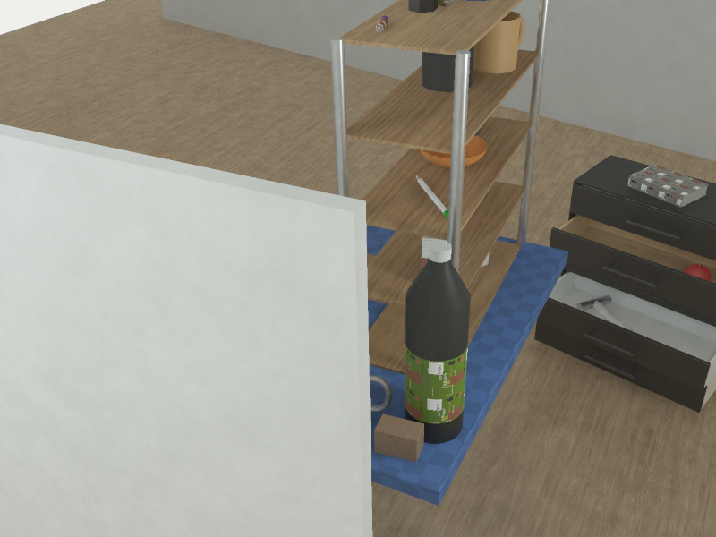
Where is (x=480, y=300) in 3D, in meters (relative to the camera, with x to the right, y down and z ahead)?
(0.226, 0.059, 1.457)

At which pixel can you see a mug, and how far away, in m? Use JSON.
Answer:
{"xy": [500, 46], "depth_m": 1.289}

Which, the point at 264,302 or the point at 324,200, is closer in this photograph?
the point at 324,200

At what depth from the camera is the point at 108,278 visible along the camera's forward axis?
77.5cm

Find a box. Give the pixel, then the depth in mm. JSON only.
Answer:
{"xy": [399, 438], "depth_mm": 1110}

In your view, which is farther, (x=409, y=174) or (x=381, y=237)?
(x=381, y=237)

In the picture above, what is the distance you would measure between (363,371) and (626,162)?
1953 millimetres

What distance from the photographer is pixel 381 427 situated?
44.28 inches

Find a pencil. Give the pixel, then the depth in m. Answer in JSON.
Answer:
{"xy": [433, 197], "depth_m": 1.210}

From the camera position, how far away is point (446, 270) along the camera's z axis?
102.8 cm

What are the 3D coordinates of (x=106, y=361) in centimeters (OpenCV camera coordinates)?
(-27.2, 10.0, 84.9)

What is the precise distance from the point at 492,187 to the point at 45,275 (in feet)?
3.132

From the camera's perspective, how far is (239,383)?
0.762 m

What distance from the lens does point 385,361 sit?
1.312m

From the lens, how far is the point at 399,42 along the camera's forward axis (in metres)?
1.016

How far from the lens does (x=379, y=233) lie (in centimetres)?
168.9

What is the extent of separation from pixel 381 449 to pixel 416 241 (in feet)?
1.315

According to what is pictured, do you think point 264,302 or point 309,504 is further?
point 309,504

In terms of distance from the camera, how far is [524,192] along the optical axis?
60.53 inches

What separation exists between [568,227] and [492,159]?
43.25 inches

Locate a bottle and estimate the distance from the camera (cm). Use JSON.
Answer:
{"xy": [437, 346], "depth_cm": 105.9}
